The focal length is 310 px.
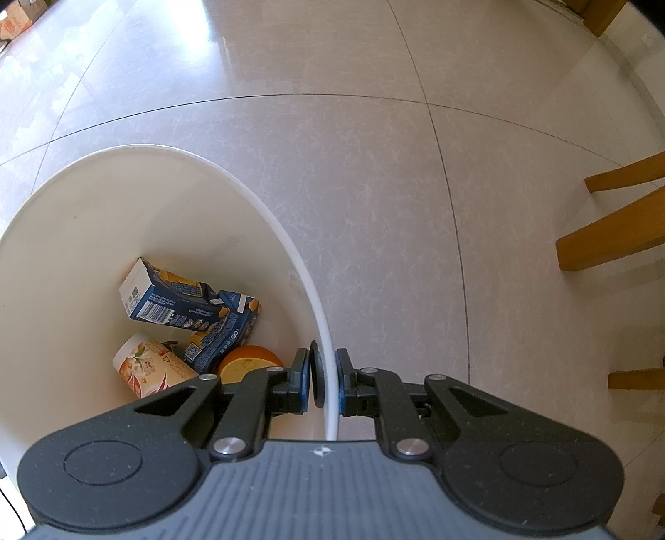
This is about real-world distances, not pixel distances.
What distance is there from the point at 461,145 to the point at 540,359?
37.0 centimetres

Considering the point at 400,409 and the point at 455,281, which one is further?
the point at 455,281

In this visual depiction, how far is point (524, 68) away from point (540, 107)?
0.142m

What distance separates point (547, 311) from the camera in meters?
0.405

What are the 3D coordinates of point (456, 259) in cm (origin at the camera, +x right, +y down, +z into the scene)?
(17.8, -4.0, 40.7)

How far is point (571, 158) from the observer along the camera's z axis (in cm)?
46.1

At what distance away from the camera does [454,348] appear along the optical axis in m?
0.388

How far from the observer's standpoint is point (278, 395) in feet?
0.297

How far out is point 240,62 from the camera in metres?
0.439

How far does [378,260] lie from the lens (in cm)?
40.0

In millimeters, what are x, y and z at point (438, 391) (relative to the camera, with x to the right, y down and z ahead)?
(31, 30, 81)

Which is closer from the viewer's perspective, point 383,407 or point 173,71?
point 383,407

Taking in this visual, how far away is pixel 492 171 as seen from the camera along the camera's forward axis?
435 millimetres

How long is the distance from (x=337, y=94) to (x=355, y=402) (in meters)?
0.498

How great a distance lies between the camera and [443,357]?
386 mm

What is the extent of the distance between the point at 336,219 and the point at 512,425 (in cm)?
37.0

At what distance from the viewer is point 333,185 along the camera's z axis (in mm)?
412

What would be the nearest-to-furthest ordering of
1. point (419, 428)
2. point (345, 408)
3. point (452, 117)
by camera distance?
point (419, 428)
point (345, 408)
point (452, 117)

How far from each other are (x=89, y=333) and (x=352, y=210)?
343 mm

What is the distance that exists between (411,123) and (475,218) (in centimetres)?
18.6

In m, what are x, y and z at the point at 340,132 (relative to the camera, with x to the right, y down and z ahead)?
(0.015, -0.237, 0.426)

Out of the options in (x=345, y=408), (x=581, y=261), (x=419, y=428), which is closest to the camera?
(x=419, y=428)

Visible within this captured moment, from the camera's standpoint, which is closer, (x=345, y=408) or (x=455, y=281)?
(x=345, y=408)
